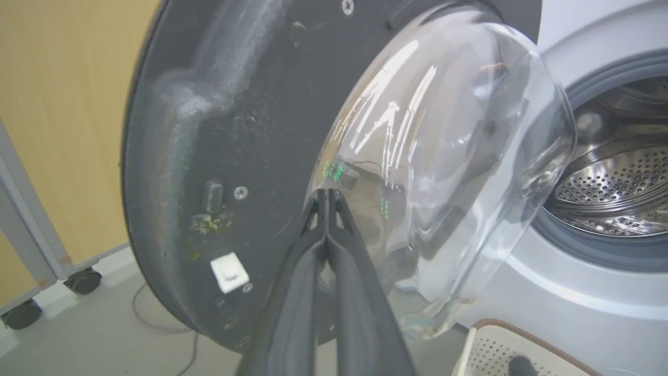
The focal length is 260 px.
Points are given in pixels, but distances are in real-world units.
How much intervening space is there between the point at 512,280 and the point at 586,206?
19.1cm

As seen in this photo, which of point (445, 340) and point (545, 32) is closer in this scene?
point (545, 32)

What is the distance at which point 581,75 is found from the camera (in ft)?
1.148

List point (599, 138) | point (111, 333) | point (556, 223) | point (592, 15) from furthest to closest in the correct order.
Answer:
point (111, 333) > point (556, 223) > point (599, 138) > point (592, 15)

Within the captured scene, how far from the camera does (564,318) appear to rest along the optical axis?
46.2 cm

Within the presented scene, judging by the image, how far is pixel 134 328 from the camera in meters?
0.570

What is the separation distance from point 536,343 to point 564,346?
0.277 ft

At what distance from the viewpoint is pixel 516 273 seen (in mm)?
486

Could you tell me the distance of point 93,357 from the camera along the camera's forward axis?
1.653ft

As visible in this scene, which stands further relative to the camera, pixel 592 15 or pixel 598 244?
pixel 598 244

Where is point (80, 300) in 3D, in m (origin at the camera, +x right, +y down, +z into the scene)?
(-0.634, 0.304, 0.615)

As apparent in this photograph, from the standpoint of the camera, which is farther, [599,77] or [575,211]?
[575,211]

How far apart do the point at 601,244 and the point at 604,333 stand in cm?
17.3

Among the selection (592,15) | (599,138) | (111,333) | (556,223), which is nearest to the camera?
(592,15)

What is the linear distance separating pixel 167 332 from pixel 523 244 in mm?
786

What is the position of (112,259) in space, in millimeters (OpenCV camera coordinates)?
(-646, 235, 737)

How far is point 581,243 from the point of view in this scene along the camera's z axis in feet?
1.392

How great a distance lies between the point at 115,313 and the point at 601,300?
102.7cm

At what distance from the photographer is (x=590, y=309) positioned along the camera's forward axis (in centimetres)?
42.9

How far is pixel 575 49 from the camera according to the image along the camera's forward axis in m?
0.343

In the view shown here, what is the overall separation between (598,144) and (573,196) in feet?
0.309

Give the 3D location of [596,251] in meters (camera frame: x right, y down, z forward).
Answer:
(0.458, 0.123, 0.413)

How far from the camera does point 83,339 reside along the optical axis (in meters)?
0.532
